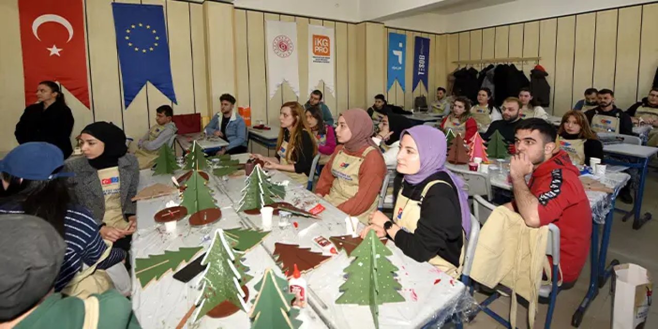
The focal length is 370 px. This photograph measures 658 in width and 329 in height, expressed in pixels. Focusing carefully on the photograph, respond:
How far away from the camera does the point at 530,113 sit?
6.52 m

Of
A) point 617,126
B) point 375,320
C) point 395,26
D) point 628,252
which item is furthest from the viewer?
point 395,26

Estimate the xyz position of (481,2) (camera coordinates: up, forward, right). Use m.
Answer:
(3.74, 8.61, 3.52)

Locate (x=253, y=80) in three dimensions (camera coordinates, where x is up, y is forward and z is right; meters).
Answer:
(1.58, 7.06, -1.44)

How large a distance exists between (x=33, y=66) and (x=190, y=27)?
232 centimetres

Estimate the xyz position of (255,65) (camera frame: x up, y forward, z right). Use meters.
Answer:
(1.88, 7.05, -1.39)

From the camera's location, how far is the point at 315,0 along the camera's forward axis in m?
7.52

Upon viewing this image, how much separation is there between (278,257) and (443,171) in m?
0.94

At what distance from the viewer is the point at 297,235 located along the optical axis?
2023 millimetres

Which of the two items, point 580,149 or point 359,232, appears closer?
point 359,232

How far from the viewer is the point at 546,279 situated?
84.2 inches

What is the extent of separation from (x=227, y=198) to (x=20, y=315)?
6.24ft

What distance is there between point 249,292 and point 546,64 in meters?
8.80

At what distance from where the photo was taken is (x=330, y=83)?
807 cm

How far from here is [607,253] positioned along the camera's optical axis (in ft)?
11.6

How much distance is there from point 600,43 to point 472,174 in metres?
6.48

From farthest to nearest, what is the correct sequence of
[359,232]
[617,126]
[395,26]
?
[395,26]
[617,126]
[359,232]

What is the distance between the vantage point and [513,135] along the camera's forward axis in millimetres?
4449

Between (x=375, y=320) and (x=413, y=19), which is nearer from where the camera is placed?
(x=375, y=320)

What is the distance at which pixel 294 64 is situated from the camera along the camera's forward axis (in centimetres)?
748

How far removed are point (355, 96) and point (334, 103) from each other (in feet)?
1.91

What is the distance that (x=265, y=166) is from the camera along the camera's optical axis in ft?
11.6

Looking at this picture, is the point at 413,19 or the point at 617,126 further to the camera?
the point at 413,19
